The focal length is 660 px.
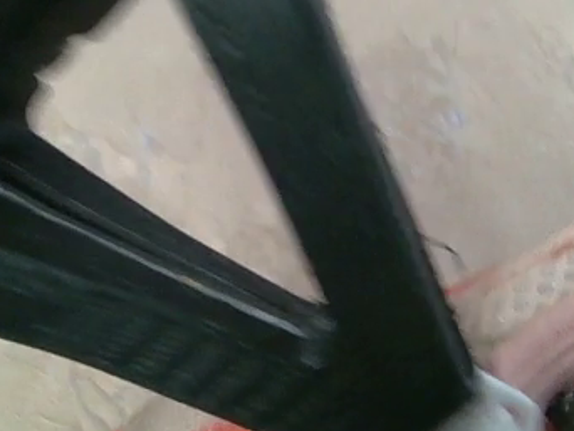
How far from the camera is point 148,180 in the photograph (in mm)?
336

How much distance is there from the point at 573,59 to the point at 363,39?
0.14 metres

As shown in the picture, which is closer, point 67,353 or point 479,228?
point 67,353

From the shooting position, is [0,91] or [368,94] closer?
[0,91]

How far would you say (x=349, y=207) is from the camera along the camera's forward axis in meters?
0.06

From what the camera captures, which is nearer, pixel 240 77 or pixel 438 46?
pixel 240 77

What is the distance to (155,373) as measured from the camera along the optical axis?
63 millimetres

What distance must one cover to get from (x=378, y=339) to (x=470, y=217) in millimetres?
308

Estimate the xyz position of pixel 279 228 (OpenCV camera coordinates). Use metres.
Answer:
(-0.004, 0.007, 0.333)

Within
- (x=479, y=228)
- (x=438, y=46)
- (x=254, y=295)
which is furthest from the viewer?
(x=438, y=46)

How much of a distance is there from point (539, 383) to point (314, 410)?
37 mm

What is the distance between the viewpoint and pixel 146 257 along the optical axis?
70 millimetres

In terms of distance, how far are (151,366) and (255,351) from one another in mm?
10

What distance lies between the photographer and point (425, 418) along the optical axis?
0.217 feet

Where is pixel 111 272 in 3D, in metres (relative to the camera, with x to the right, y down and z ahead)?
(-0.017, 0.005, 0.063)

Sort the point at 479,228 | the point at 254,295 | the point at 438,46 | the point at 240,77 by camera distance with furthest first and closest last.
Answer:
the point at 438,46
the point at 479,228
the point at 254,295
the point at 240,77

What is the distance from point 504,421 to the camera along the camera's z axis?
69mm

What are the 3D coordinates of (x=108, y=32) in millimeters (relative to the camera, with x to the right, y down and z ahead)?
(-106, -109, 382)

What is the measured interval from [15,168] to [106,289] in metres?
0.03

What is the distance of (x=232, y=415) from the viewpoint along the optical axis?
6.5cm

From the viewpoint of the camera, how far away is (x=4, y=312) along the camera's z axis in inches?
2.33

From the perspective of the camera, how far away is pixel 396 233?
5.9 centimetres

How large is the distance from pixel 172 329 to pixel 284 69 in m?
0.03
